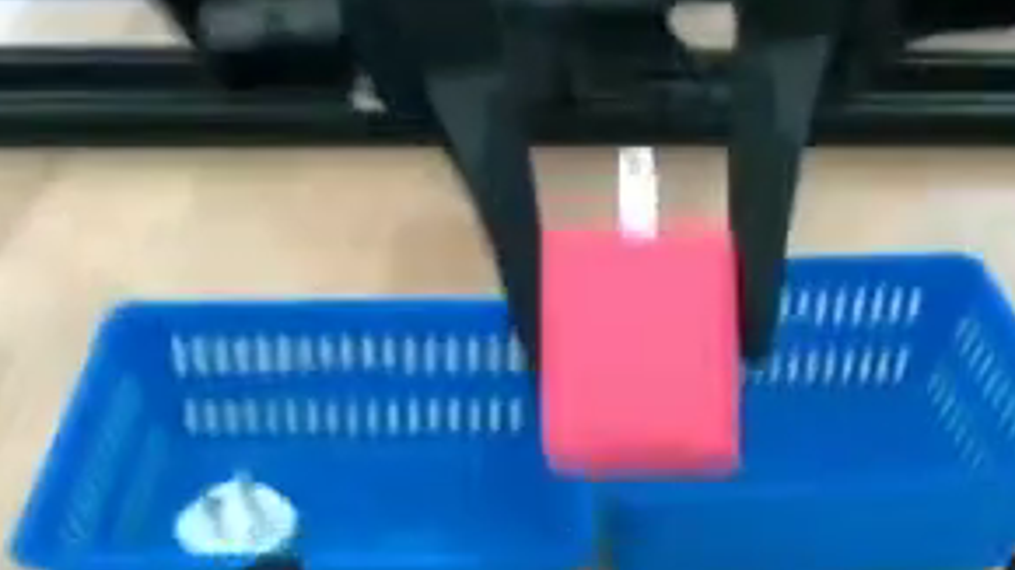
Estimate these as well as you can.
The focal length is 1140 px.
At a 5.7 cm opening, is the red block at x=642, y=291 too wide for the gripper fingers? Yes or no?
no
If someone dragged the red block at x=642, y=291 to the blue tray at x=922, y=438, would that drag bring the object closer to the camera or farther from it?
farther
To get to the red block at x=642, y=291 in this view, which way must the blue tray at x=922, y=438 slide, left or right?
left
